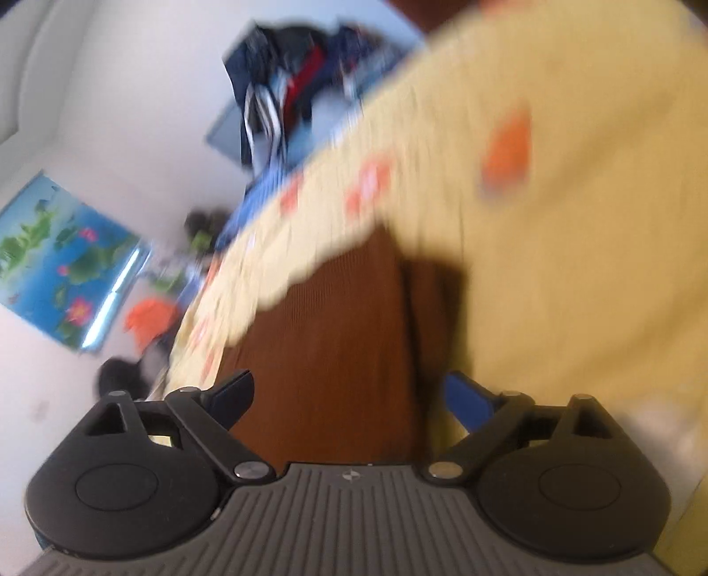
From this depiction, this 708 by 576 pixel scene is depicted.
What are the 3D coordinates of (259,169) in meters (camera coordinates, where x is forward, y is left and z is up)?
(2.046, 0.593, 0.838)

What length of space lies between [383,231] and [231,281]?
49.2 centimetres

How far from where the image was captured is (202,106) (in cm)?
208.6

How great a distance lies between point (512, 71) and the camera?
0.803ft

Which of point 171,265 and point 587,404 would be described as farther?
point 171,265

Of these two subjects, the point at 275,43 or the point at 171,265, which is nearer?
the point at 275,43

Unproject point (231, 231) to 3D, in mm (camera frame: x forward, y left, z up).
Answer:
(1183, 443, 239)

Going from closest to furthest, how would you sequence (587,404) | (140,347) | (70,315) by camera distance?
(587,404), (140,347), (70,315)

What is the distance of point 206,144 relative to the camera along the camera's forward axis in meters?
2.337

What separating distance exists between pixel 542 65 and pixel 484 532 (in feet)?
1.124

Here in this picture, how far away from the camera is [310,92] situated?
5.520 ft

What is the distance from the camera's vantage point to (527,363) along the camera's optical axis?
0.137 meters

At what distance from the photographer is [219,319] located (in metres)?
0.634

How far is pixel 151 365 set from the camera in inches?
40.36

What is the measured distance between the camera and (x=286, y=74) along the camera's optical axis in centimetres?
156.5

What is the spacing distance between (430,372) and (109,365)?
118.0cm

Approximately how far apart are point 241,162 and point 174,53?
3.718ft

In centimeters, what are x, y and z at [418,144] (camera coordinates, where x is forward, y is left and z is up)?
(32.9, -7.8, 16.5)

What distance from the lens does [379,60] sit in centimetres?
158.4

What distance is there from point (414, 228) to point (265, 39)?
2.034m

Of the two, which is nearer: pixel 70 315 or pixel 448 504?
pixel 448 504

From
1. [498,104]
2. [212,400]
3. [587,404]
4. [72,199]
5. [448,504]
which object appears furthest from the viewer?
[72,199]

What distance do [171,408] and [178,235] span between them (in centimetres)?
316.0
